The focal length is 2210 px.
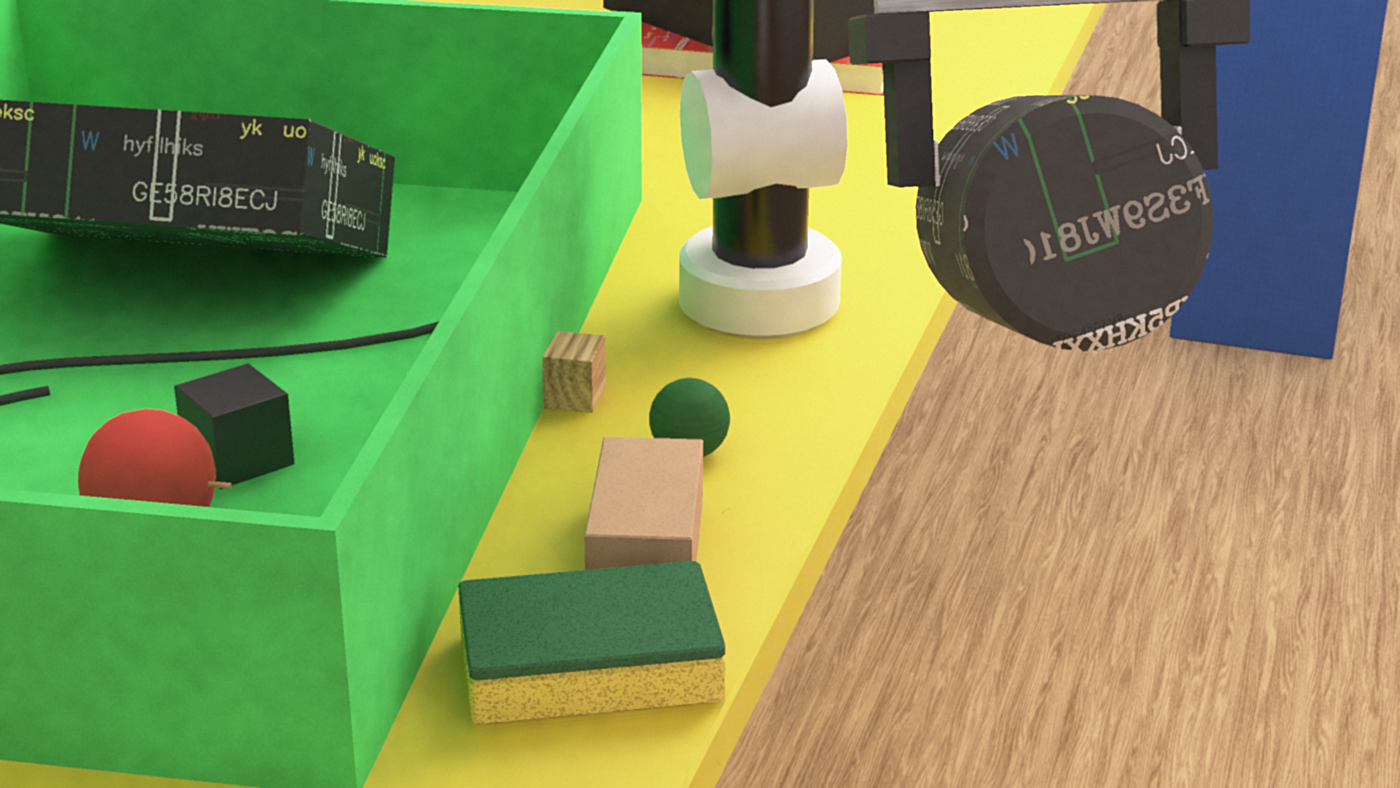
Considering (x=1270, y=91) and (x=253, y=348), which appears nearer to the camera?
(x=253, y=348)

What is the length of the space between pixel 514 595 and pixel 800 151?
0.34m

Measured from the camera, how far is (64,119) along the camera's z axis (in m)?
1.15

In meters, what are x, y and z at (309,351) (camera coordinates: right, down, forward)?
(-0.207, -0.023, 1.176)

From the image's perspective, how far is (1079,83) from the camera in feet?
13.55

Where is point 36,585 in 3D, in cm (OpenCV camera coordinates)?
(-24.8, 7.2, 82.7)

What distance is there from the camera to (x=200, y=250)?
129.5 centimetres

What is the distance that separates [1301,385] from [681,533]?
2.26 meters

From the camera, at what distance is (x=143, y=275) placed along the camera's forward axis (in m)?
1.26

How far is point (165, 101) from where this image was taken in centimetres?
138.6

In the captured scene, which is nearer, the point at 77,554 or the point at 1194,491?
the point at 77,554

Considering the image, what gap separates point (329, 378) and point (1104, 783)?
4.381 ft

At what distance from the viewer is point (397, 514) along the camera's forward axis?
873 millimetres

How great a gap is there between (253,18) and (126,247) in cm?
16.5

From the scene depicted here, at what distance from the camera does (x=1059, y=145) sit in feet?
2.49

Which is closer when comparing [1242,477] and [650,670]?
[650,670]

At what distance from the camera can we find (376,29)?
4.399 feet
